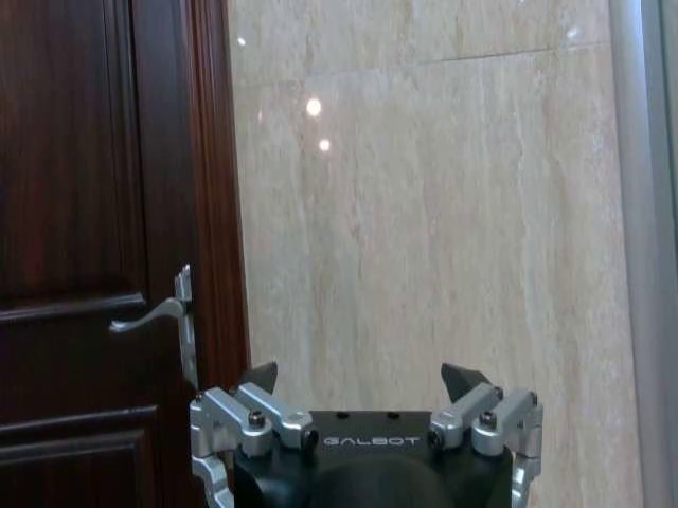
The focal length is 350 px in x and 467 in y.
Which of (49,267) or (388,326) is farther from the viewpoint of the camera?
(49,267)

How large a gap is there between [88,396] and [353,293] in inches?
18.40

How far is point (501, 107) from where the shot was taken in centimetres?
44.8

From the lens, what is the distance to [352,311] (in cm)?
45.3

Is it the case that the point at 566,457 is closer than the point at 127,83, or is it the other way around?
the point at 566,457

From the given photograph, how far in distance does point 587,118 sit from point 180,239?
1.991 feet

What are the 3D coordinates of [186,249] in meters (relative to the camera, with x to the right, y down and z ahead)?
(-0.253, -0.014, 0.551)

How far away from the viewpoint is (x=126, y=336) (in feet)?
1.81

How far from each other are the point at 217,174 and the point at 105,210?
9.96 inches

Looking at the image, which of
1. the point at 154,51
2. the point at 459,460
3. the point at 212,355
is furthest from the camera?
the point at 154,51

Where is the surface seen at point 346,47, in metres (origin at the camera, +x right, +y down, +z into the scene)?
(0.006, -0.215, 0.455)

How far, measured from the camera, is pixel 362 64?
454 mm

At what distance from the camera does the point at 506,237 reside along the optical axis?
44.7 cm

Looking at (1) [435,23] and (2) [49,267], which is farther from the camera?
(2) [49,267]

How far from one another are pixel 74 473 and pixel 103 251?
0.925ft

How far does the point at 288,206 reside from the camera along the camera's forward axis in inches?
17.93

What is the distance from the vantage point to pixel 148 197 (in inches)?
21.63

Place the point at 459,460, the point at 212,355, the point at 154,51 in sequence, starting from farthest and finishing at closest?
1. the point at 154,51
2. the point at 212,355
3. the point at 459,460

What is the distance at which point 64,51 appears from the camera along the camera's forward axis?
54.3 centimetres

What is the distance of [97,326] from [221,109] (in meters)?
0.36

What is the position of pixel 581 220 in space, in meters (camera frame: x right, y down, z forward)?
(0.314, -0.039, 0.444)

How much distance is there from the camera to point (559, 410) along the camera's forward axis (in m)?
0.45

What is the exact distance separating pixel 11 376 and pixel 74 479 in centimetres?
16.5
